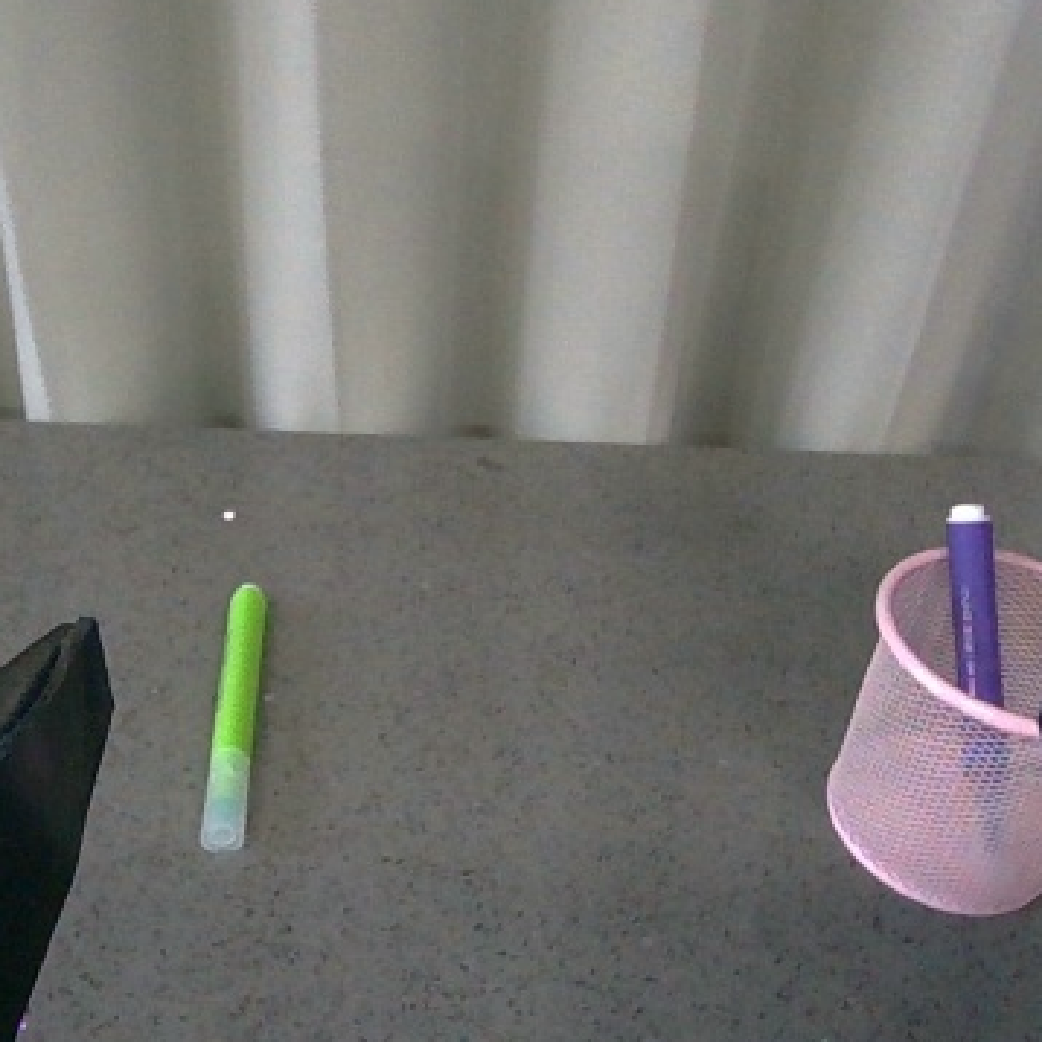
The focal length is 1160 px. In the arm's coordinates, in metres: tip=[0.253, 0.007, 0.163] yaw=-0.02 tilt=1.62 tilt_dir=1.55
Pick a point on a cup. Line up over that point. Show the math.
Cup: at (970, 746)
Spot straight below the gripper: below the picture
Gap right in the picture ~ 0.157 m
Gap up in the picture ~ 0.193 m
Picture right, in the arm's axes = (cos(yaw), sin(yaw)) = (cos(-0.02), sin(-0.02)) = (1.000, -0.020)
Picture up, in the arm's axes = (-sin(yaw), cos(yaw)) = (0.020, 1.000)
Move = gap right * picture right + gap up * picture up = 0.157 * (1.000, -0.020) + 0.193 * (0.020, 1.000) = (0.161, 0.190) m
Target = tip + move = (0.253, 0.007) + (0.161, 0.190) = (0.414, 0.197) m
Length of the move = sqrt(0.161**2 + 0.190**2) = 0.249 m
Lined up to begin with (within 0.02 m)? 0.249 >= 0.02, so no
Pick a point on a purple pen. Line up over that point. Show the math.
Purple pen: at (970, 601)
Spot straight below the gripper: below the picture
Gap right in the picture ~ 0.173 m
Gap up in the picture ~ 0.244 m
Picture right, in the arm's axes = (cos(yaw), sin(yaw)) = (cos(-0.02), sin(-0.02)) = (1.000, -0.020)
Picture up, in the arm's axes = (-sin(yaw), cos(yaw)) = (0.020, 1.000)
Move = gap right * picture right + gap up * picture up = 0.173 * (1.000, -0.020) + 0.244 * (0.020, 1.000) = (0.178, 0.241) m
Target = tip + move = (0.253, 0.007) + (0.178, 0.241) = (0.431, 0.248) m
Length of the move = sqrt(0.178**2 + 0.241**2) = 0.300 m
Lined up to begin with (within 0.02 m)? 0.300 >= 0.02, so no
